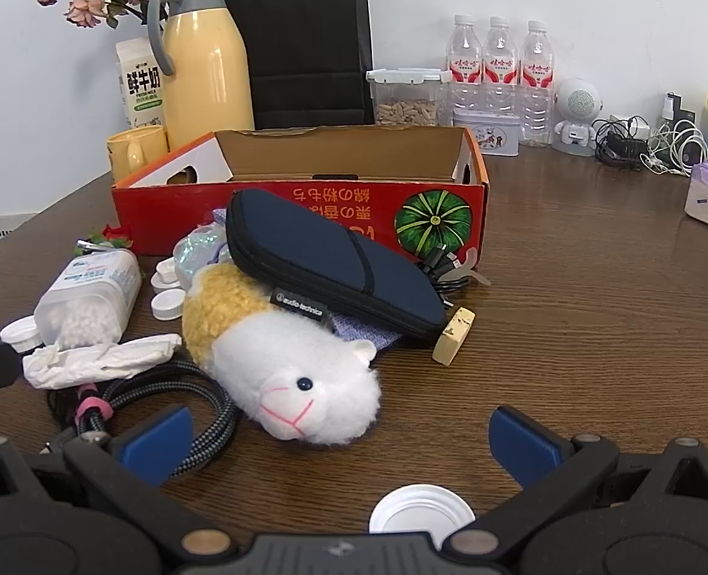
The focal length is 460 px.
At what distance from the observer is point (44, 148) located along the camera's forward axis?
0.962 meters

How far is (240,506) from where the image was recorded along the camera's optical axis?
0.604ft

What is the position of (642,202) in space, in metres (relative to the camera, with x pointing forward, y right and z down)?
(0.499, 0.373, -0.112)

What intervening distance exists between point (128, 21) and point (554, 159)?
885mm

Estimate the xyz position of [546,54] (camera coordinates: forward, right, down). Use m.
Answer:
(0.648, 0.325, -0.394)

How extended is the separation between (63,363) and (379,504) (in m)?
0.186

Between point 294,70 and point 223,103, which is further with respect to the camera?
point 294,70

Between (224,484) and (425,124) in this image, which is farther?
(425,124)

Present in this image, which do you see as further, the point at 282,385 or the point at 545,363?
the point at 545,363

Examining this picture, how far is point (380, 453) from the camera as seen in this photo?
0.209m

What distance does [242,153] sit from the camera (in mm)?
566

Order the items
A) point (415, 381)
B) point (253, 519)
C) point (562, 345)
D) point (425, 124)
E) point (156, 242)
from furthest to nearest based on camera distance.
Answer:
point (425, 124), point (156, 242), point (562, 345), point (415, 381), point (253, 519)

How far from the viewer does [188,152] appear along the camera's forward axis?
1.626 feet

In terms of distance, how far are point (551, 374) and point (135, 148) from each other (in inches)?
23.07

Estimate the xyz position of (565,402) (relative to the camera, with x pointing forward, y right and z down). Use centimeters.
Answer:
(22.8, 11.7, 6.3)

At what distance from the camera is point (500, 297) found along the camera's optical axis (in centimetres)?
32.2

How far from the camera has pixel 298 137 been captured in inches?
21.40

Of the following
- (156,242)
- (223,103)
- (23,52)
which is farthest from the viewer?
(23,52)

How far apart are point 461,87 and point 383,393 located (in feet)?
2.036

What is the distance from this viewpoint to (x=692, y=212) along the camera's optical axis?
0.451 metres

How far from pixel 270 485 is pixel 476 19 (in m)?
0.779

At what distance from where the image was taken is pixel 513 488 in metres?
0.185

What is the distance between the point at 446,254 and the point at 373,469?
19.3 centimetres
